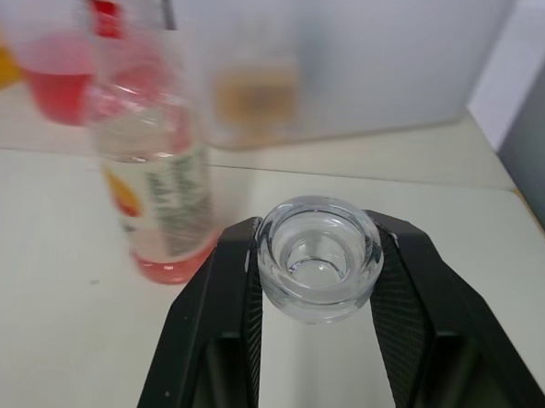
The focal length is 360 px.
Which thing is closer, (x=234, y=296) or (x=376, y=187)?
(x=234, y=296)

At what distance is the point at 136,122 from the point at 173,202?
0.172ft

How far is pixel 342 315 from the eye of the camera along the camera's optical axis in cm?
7.8

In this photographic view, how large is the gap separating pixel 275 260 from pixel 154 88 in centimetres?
12.8

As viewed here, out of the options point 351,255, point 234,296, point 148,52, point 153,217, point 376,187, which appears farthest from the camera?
point 376,187

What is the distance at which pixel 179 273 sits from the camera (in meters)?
0.251

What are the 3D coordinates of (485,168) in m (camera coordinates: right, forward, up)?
(0.229, 0.380, 0.038)

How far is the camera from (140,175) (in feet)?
0.628

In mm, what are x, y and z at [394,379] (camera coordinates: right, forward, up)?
(25, 74, -36)

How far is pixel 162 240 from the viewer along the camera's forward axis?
0.228 m

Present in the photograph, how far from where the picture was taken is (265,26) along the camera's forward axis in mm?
297

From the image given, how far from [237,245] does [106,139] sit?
137mm

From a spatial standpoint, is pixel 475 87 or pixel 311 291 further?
pixel 475 87

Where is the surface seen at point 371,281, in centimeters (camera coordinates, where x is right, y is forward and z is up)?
(2.1, 7.6, -1.6)

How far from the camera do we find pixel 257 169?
0.364 m

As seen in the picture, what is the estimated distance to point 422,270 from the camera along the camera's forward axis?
6.7 centimetres

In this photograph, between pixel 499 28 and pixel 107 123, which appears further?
pixel 499 28

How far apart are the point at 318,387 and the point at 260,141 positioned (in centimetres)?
25.3

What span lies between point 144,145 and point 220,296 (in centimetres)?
14.0

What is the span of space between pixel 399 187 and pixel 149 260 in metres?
0.238

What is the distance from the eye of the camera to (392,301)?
72mm

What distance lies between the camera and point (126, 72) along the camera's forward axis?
16.7cm

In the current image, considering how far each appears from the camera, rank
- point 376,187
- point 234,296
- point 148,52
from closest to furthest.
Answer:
point 234,296 → point 148,52 → point 376,187
